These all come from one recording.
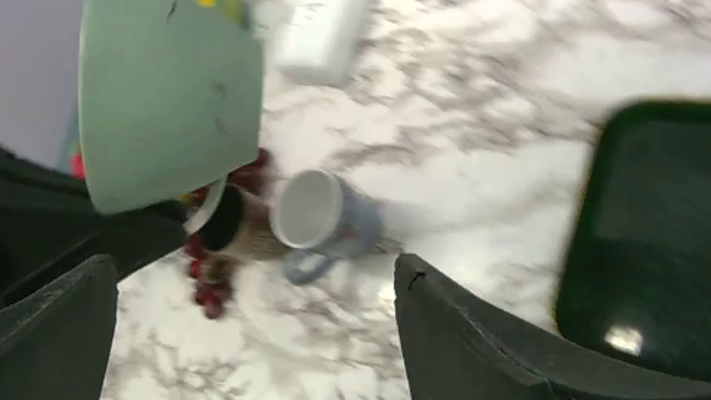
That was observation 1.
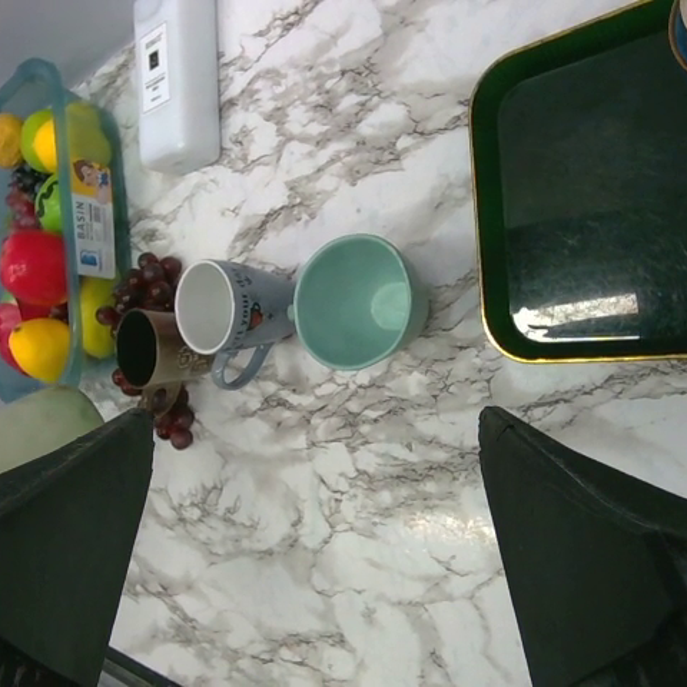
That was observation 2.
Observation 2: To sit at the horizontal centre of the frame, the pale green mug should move right.
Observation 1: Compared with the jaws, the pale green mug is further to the left in the image.
